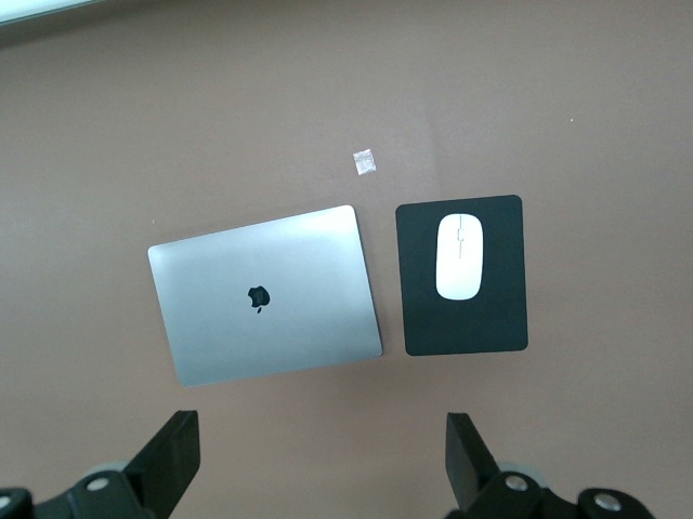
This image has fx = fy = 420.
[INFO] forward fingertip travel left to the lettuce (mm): not in view
[INFO] pre-approach TCP alignment for the small scrap at (x=366, y=162) (mm; positive means right and down): [32, -162]
[INFO] remaining TCP advance to the closed silver laptop at (x=266, y=294) (mm): 414
